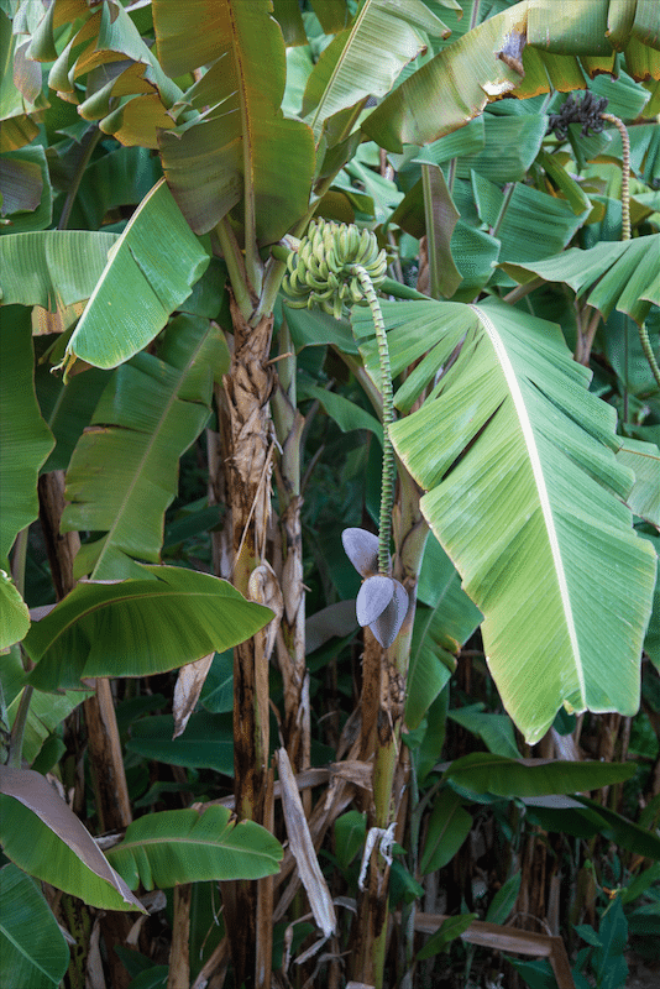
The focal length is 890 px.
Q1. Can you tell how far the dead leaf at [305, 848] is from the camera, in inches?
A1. It's about 105.3 inches away.

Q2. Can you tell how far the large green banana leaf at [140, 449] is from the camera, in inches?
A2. It's about 112.9 inches away.

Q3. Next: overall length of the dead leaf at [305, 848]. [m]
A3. About 0.575 metres, I think.

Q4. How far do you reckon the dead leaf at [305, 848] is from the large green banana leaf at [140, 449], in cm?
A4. Best guess: 134.1 centimetres.

